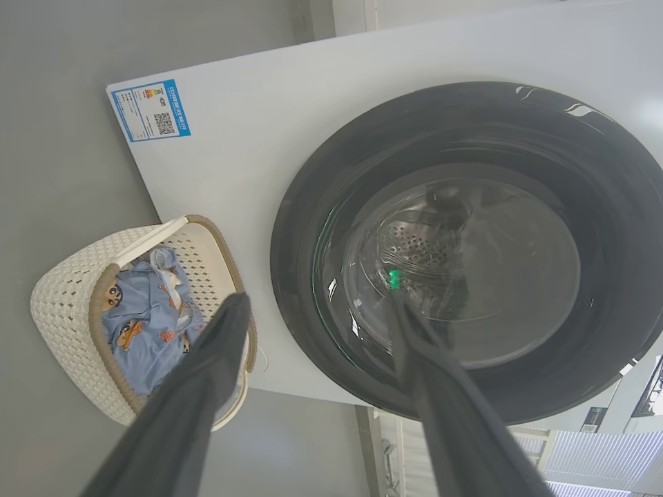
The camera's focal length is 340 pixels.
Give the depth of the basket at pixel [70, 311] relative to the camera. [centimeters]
Close to 33.1 centimeters.
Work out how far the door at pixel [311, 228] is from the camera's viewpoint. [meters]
I'd estimate 0.417 meters.
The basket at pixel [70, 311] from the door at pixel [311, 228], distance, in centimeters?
Estimated: 26.4 centimeters.
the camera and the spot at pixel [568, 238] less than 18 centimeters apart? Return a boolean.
false
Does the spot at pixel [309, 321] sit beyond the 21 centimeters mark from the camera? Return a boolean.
true
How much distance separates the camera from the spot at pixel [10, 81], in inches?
Somewhere near 13.3 inches.
